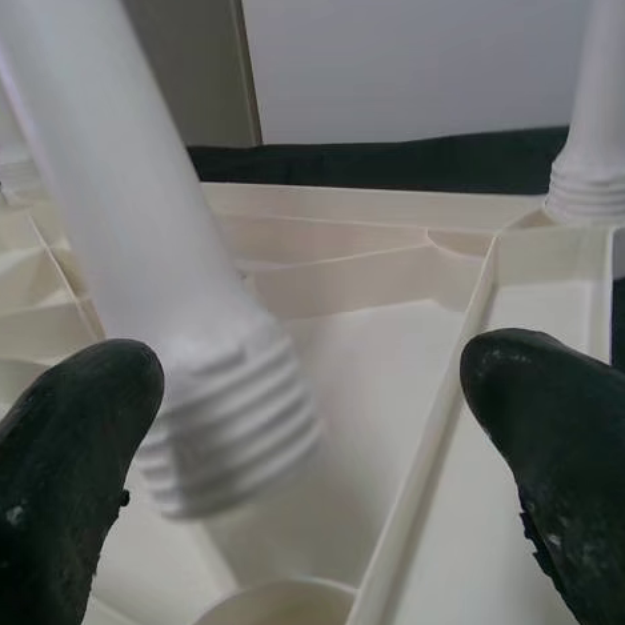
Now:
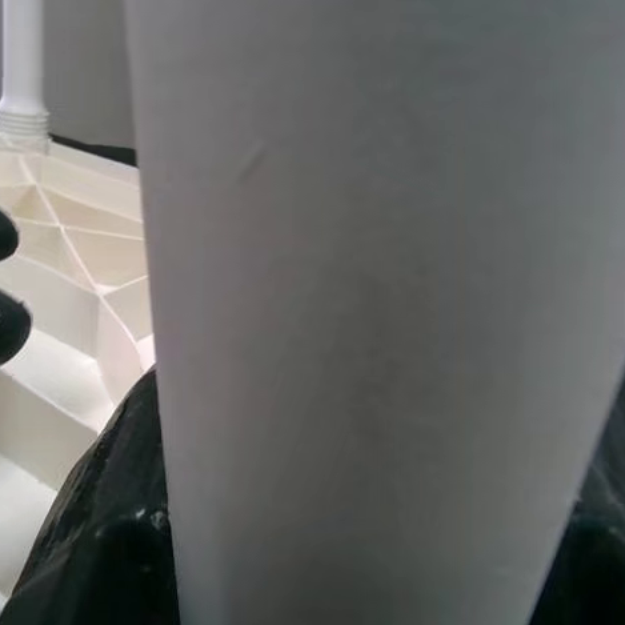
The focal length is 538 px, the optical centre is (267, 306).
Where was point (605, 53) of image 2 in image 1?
out of view
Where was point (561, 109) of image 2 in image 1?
out of view
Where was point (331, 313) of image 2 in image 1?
out of view
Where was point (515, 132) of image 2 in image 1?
out of view
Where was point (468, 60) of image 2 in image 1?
out of view
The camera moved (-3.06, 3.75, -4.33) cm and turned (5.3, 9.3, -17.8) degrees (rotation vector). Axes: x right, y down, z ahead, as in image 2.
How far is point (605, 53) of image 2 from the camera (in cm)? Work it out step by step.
In image 1: out of view, so can't triangulate
Estimated depth ≈ 4.2 cm
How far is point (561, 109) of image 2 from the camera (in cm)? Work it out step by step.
In image 1: out of view, so can't triangulate
Estimated depth ≈ 4.3 cm
